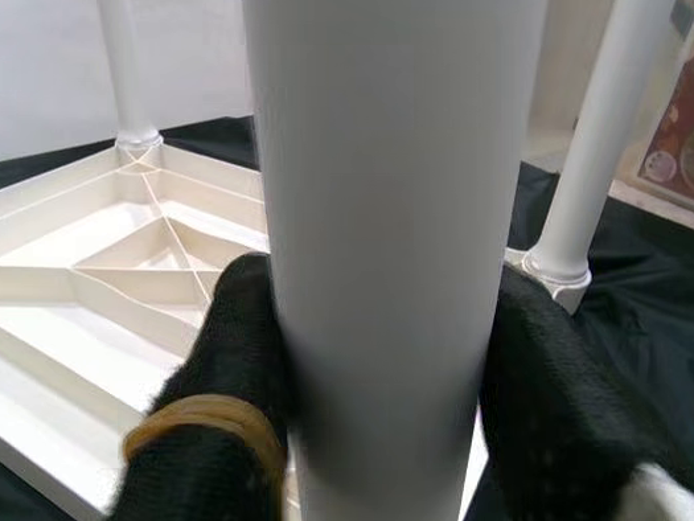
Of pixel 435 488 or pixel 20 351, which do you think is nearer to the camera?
pixel 435 488

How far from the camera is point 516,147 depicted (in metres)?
0.06

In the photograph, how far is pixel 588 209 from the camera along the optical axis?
1.313 ft

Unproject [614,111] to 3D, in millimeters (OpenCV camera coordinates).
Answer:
(180, -100, 375)

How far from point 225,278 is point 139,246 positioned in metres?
0.39

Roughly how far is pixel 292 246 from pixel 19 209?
47.7 cm

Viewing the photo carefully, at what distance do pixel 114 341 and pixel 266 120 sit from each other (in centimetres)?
33.8

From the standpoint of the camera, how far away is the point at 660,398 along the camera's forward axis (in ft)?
1.22

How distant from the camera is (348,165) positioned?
0.187ft

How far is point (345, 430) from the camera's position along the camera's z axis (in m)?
0.07

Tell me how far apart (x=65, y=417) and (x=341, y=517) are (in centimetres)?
27.5

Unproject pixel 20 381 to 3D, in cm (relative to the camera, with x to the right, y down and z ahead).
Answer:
(-19.9, 7.4, 32.4)

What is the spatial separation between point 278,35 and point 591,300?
0.46 metres

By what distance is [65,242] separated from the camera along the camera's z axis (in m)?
0.46

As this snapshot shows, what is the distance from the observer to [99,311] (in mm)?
377

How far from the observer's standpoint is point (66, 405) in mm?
312

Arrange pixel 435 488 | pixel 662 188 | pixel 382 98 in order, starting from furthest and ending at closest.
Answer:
pixel 662 188
pixel 435 488
pixel 382 98

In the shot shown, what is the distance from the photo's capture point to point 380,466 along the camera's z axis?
0.08 m

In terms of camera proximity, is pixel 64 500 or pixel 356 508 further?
pixel 64 500

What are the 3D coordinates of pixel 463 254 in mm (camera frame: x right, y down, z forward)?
(13, -1, 62)

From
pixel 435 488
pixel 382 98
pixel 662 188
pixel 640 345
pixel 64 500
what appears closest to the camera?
pixel 382 98

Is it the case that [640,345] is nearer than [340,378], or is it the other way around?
[340,378]

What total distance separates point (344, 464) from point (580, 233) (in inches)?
14.75
